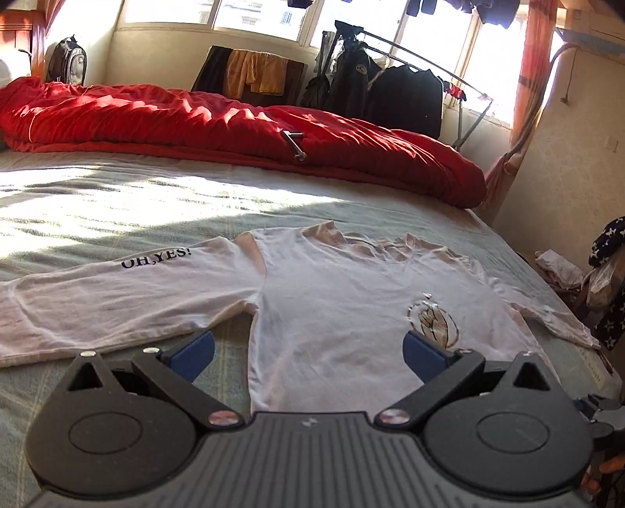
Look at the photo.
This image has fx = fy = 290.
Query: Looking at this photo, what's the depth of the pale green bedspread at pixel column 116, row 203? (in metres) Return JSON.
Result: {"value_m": 0.397}
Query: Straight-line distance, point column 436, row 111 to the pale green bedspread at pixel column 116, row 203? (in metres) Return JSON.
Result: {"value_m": 1.870}
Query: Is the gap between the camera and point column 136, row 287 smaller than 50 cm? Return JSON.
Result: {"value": true}
